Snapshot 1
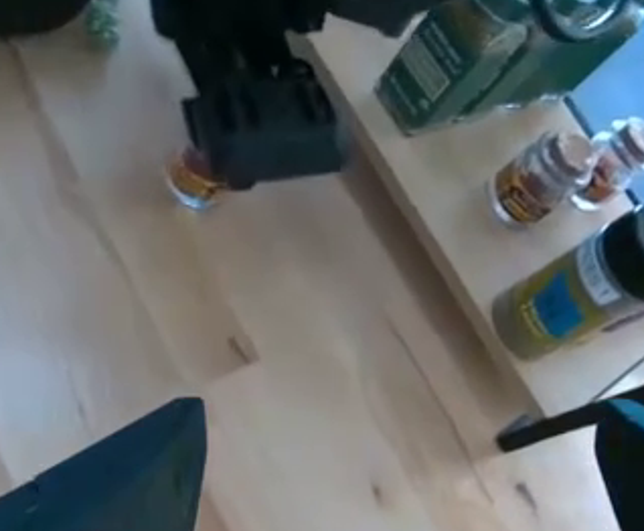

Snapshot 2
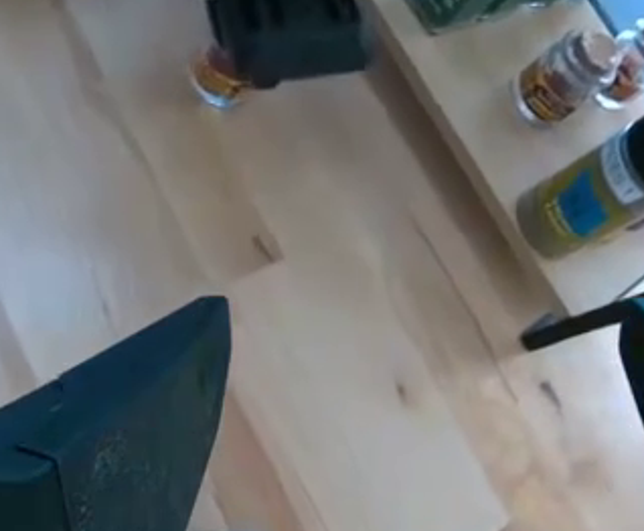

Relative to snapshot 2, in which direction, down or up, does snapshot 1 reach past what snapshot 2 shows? up
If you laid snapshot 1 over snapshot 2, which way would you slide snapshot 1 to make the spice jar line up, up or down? up
